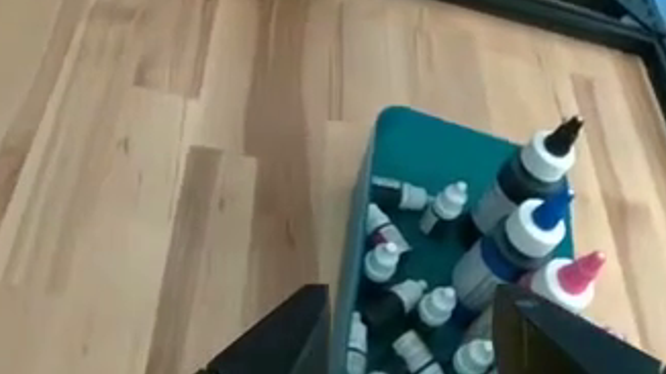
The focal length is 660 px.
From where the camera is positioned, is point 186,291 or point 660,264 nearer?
point 186,291

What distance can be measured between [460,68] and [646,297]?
8.93 inches

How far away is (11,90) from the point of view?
1.331 ft

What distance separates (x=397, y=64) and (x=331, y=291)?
0.704 ft

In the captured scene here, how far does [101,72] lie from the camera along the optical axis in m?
0.43

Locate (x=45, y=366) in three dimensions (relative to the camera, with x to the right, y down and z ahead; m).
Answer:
(-0.137, 0.086, 0.321)

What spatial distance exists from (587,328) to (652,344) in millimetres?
403

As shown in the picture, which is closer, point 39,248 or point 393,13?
point 39,248

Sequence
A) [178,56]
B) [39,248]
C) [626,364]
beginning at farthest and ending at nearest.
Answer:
[178,56]
[39,248]
[626,364]

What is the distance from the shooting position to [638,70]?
0.62 metres

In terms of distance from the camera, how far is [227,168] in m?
0.42

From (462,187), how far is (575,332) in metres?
0.32

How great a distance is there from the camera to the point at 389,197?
427 mm

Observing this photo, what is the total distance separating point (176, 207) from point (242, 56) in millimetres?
140

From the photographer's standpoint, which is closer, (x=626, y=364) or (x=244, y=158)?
(x=626, y=364)

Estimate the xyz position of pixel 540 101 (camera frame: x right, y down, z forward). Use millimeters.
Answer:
(174, -72, 551)

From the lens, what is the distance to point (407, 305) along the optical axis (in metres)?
0.38

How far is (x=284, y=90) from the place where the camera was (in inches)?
18.59

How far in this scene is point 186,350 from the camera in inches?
13.56

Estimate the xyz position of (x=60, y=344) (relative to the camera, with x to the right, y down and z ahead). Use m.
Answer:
(-0.133, 0.077, 0.328)

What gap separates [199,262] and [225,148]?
8.6cm

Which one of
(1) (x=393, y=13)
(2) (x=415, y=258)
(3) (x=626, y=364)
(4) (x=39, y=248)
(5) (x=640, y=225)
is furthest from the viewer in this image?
(1) (x=393, y=13)

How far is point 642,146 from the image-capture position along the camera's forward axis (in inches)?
21.83
